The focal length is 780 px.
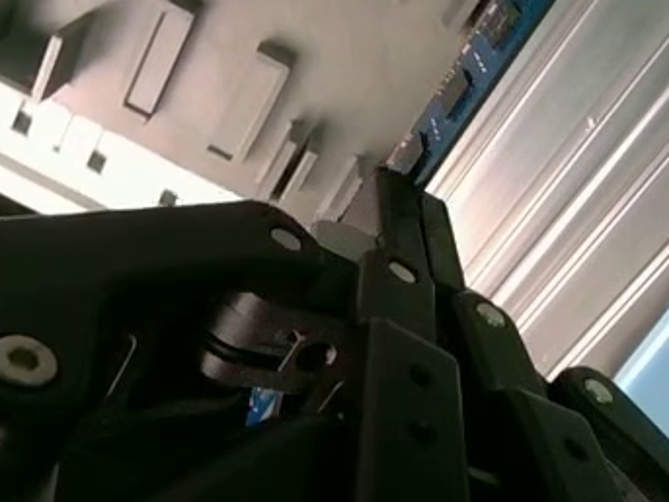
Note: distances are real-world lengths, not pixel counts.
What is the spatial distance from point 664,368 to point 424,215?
28.6 centimetres

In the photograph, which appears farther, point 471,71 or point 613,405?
point 471,71

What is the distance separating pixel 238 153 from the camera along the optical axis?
36.8cm

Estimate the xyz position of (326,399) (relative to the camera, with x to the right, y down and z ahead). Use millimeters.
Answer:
(-1, 20, 102)

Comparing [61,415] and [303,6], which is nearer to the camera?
[61,415]

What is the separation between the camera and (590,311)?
16.68 inches

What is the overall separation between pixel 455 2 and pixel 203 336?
0.271m

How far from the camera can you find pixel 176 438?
101 mm

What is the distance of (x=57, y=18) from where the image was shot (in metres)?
0.354

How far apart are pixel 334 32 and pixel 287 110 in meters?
0.043

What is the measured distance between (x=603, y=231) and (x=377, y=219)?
285mm

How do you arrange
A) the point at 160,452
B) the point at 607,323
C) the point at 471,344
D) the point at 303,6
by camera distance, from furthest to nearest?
the point at 607,323, the point at 303,6, the point at 471,344, the point at 160,452

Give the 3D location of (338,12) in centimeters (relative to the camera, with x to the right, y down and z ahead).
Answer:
(0.2, -10.6, 34.8)

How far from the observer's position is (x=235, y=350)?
0.113 meters

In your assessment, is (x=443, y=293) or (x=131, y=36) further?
(x=131, y=36)

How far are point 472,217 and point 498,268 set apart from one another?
34 millimetres

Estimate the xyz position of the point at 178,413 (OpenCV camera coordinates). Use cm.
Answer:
(-2.1, 2.2, 10.5)

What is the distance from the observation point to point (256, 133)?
1.226ft

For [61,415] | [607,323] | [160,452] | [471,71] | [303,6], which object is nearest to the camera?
[61,415]

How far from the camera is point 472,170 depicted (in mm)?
388

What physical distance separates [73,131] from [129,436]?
318 mm

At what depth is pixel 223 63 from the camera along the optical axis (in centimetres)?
36.0

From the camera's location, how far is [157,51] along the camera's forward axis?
0.350 meters
